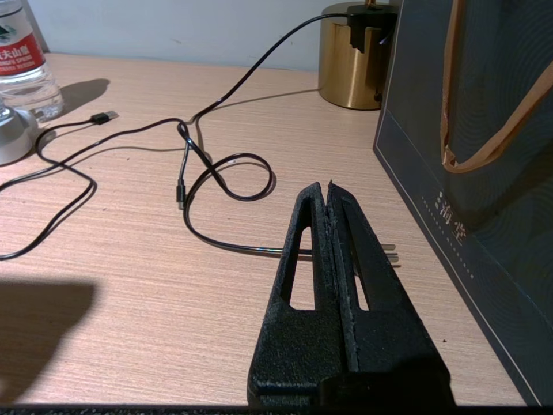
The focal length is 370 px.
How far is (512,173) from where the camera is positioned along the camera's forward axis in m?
0.22

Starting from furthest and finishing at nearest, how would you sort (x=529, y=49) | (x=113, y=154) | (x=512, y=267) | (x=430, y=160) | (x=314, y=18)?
(x=314, y=18) > (x=113, y=154) > (x=430, y=160) > (x=512, y=267) > (x=529, y=49)

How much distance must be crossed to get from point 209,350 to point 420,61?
28.3cm

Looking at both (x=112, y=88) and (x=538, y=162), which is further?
(x=112, y=88)

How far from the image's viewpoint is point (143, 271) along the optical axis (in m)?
0.31

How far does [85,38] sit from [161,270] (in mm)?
525

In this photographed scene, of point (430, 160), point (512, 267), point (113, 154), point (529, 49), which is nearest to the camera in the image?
point (529, 49)

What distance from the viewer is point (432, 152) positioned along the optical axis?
31.4cm

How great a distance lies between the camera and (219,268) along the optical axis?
0.31m

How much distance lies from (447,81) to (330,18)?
279 millimetres

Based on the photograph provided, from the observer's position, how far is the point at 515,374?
240 millimetres

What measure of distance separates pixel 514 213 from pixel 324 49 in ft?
1.21

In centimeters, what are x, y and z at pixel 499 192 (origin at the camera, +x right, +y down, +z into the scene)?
(14.7, -1.0, 23.7)

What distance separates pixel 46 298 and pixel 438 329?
0.30 metres

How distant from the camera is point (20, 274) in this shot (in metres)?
0.31

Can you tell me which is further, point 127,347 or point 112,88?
point 112,88

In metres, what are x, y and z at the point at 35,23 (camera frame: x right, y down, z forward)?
(-0.402, -0.307, 0.634)

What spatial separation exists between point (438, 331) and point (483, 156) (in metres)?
0.14

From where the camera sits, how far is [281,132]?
18.53 inches

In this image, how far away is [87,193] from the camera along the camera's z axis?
38.3 cm

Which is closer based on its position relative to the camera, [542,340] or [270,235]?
[542,340]

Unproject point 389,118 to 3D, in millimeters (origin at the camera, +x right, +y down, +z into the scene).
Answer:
(119, -94, 386)

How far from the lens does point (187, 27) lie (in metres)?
0.60
